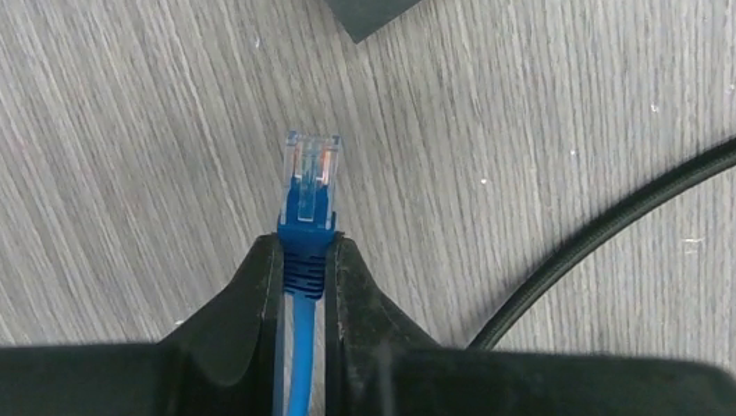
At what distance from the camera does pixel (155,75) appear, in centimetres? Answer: ~17.7 cm
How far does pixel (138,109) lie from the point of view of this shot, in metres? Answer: ~0.182 m
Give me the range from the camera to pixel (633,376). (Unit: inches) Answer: ~1.4 in
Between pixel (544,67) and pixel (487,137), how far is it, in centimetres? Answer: ~2.5 cm
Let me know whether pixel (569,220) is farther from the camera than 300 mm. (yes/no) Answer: no
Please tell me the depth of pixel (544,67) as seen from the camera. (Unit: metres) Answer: ~0.166 m
